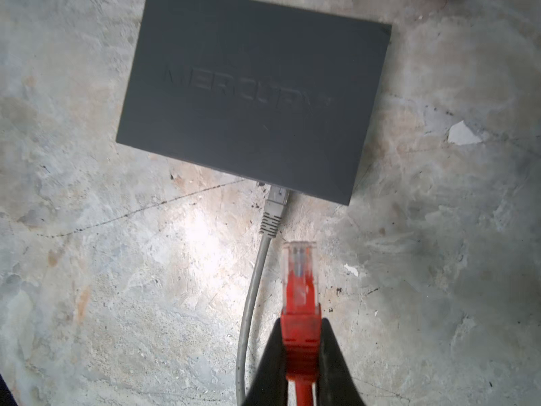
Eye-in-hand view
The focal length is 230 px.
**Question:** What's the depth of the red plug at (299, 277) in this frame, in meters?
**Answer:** Around 0.073 m.

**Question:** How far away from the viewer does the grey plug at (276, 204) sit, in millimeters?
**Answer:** That's 148 mm.

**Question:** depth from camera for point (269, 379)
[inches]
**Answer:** Roughly 2.5 in from the viewpoint.

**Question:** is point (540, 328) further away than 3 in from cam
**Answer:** yes

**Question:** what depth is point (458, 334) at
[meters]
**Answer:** Looks like 0.137 m.

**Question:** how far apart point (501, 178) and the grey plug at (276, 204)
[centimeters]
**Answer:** About 14.8 cm.

